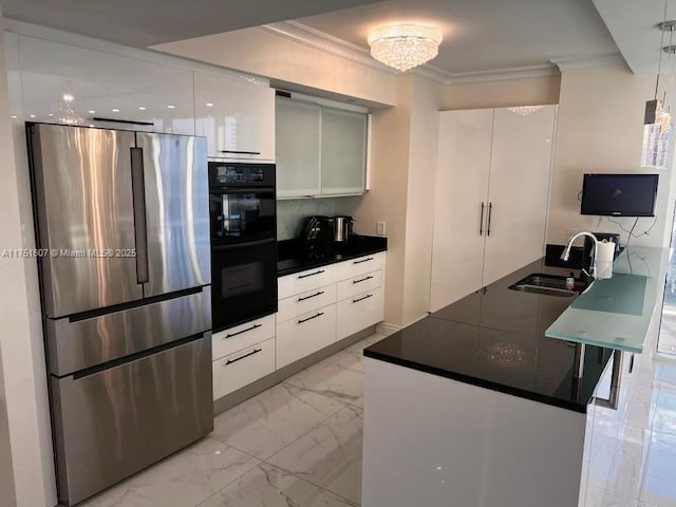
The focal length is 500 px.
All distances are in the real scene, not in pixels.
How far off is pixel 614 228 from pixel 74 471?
4.07 meters

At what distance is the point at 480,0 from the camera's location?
2.73 meters

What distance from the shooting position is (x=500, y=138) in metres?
4.54

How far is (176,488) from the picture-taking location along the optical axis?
2539 mm

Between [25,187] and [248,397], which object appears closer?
[25,187]

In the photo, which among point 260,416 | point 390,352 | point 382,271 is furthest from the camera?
point 382,271

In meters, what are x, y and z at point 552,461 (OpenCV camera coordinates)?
(0.65, 0.63, 1.52)

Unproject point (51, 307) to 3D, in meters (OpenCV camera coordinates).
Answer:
(-1.25, 0.24, 2.20)

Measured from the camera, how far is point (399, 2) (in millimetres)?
2762

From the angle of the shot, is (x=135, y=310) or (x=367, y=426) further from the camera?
(x=135, y=310)

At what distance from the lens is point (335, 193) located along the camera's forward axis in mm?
4355

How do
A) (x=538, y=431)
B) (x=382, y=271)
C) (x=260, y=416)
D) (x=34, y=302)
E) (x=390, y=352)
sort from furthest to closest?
1. (x=382, y=271)
2. (x=260, y=416)
3. (x=34, y=302)
4. (x=390, y=352)
5. (x=538, y=431)

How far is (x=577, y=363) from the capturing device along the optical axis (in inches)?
64.9

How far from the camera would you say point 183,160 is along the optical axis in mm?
2605

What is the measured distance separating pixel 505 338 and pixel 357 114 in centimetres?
304

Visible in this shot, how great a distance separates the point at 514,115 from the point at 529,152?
0.36 metres

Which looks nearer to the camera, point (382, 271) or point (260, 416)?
point (260, 416)

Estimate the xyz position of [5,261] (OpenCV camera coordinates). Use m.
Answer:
(-1.31, 0.03, 1.98)

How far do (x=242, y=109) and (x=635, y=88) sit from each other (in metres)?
3.02

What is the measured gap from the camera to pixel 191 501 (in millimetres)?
2447

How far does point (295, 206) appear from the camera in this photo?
4.47 m

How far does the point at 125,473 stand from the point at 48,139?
5.42ft

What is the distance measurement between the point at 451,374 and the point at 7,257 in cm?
175
